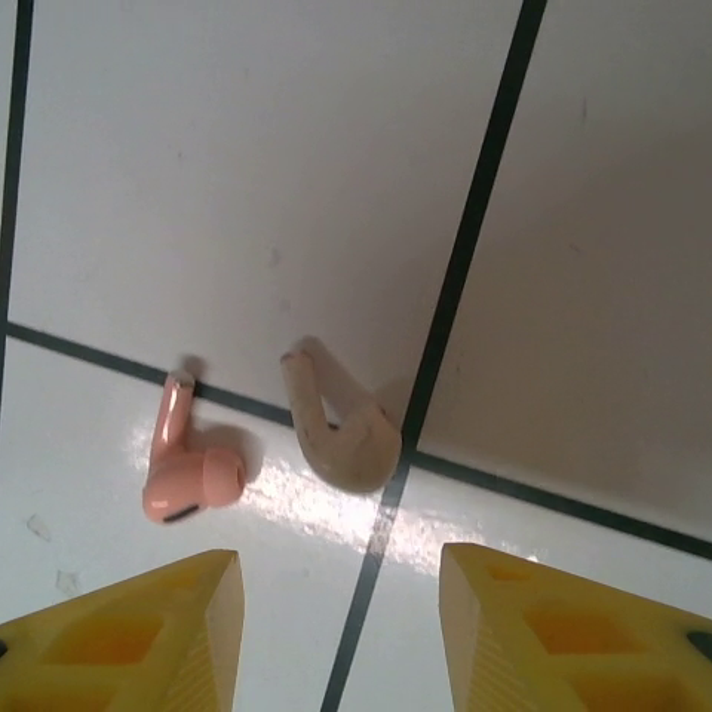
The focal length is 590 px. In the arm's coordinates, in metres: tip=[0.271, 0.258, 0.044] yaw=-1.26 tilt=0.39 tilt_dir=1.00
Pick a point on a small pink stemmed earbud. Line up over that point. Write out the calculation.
Small pink stemmed earbud: pixel (190, 472)
Spot straight below the gripper: (376, 497)
Gap right in the image ≈ -0.036 m
Gap up in the image ≈ 0.008 m
Image right, in the arm's axes = (cos(yaw), sin(yaw)) = (cos(-1.26), sin(-1.26)) = (0.306, -0.952)
Image up, in the arm's axes = (-sin(yaw), cos(yaw)) = (0.952, 0.306)
Move = gap right * image right + gap up * image up = -0.036 * (0.306, -0.952) + 0.008 * (0.952, 0.306) = (-0.003, 0.037) m
Target = tip + move = (0.271, 0.258) + (-0.003, 0.037) = (0.268, 0.295) m
Length of the move = sqrt((-0.003)^2 + 0.037^2) = 0.037 m
Lined up before moving (within 0.02 m)? 0.037 >= 0.02, so no
